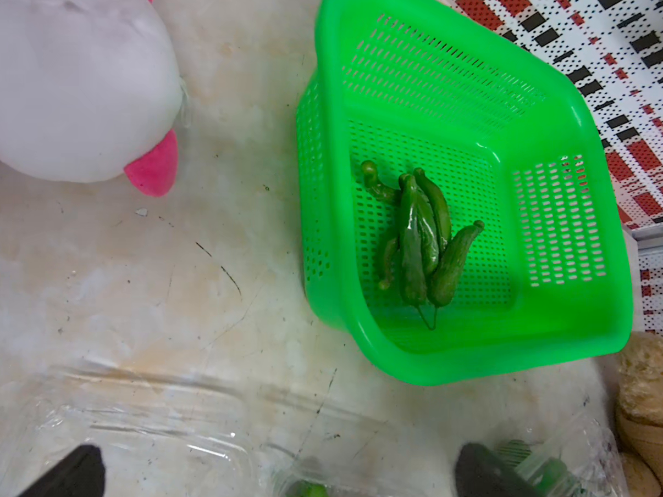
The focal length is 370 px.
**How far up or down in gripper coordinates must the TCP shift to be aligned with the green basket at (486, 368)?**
8.3cm down

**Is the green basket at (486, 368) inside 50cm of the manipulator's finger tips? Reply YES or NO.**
YES

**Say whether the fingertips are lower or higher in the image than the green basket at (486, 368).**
lower

